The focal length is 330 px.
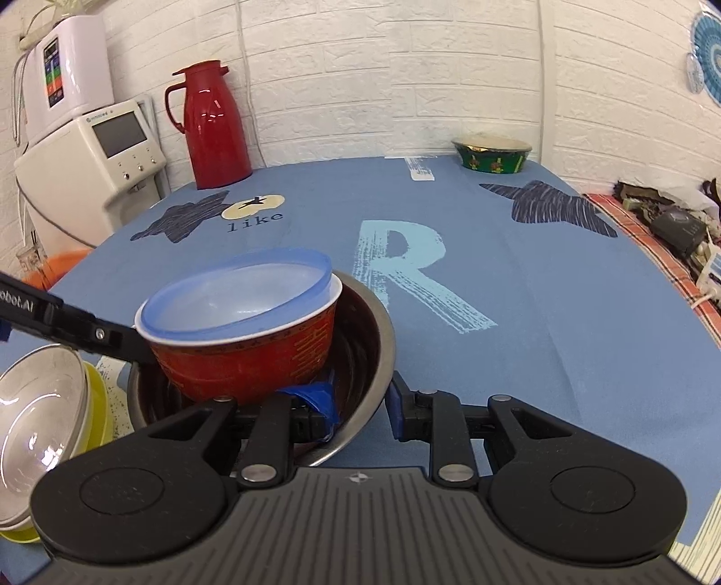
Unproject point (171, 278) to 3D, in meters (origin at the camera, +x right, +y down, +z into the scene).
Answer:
(-0.224, -0.018, 0.354)

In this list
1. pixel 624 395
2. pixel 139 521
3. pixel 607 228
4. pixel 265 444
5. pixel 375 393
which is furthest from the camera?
pixel 607 228

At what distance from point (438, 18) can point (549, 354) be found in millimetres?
705

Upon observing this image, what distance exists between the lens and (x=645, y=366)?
0.18 meters

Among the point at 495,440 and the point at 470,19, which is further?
the point at 470,19

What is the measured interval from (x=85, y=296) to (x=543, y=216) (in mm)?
638

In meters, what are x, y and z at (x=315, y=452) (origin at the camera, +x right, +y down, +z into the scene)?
(-0.015, 0.052, 0.101)

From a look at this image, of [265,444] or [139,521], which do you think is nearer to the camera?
[139,521]

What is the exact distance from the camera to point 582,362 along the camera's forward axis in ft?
0.66

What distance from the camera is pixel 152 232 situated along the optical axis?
0.50 m

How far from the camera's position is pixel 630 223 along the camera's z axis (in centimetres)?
54.3

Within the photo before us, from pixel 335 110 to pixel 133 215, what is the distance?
0.58 m

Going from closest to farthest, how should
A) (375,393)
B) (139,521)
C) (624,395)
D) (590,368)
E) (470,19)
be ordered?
(139,521)
(375,393)
(624,395)
(590,368)
(470,19)

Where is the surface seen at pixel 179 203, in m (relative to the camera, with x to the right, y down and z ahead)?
(-0.383, -0.192, 0.623)

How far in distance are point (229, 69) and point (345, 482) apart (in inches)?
34.03

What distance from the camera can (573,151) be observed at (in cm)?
64.7

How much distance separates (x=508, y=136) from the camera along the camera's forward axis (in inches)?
26.03

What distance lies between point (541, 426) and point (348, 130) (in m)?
0.75

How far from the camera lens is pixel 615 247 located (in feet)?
1.06

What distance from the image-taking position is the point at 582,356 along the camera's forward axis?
206 millimetres

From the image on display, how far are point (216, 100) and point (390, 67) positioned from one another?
387 millimetres

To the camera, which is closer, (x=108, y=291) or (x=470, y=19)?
(x=108, y=291)

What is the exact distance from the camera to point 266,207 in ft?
1.67
